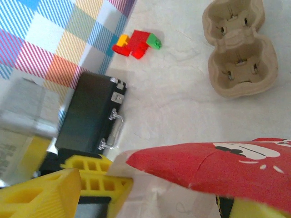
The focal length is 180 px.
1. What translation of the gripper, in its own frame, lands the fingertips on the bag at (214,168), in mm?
right: 30; up: 14; back: 8
